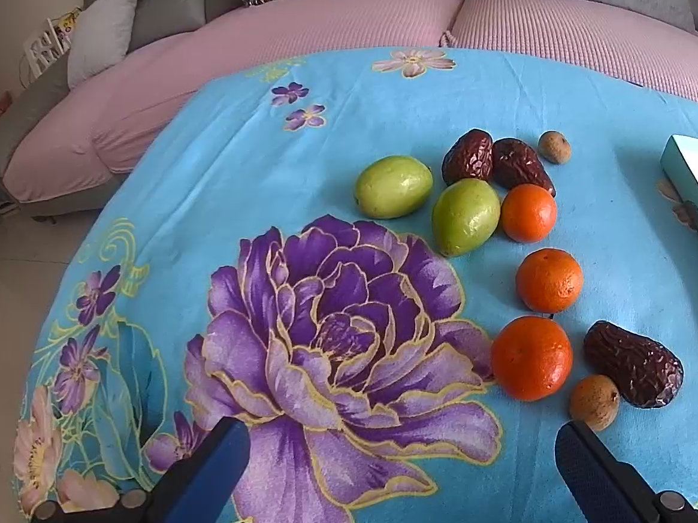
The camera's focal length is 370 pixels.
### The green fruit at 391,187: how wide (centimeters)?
4.7

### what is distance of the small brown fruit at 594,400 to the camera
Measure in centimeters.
14.7

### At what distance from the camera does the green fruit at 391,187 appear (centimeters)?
20.8

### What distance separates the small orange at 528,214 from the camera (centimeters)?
19.3

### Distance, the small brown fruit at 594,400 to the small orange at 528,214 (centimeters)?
10.7

